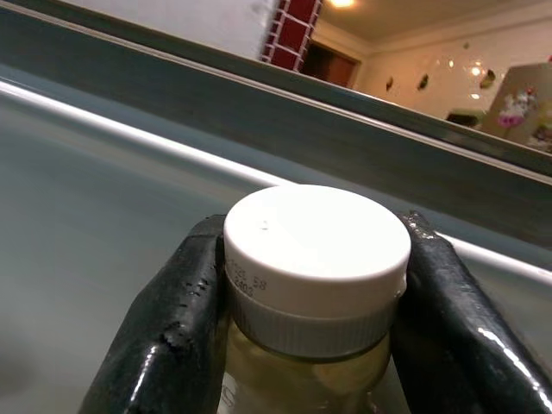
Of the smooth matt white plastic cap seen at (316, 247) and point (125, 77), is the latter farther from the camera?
yep
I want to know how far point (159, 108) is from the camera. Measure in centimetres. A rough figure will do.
Point (159, 108) is at a depth of 16 centimetres.
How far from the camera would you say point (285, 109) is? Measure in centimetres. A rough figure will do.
From the viewpoint of this photo, point (285, 109) is 15 centimetres away.
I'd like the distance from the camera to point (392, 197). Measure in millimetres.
The estimated depth of point (392, 197) from the camera is 153 millimetres.
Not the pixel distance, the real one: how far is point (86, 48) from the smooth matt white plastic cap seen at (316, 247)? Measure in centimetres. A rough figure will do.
The direct distance between point (86, 48) and the smooth matt white plastic cap seen at (316, 247) works out to 15 centimetres.
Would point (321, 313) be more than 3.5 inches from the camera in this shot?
nope
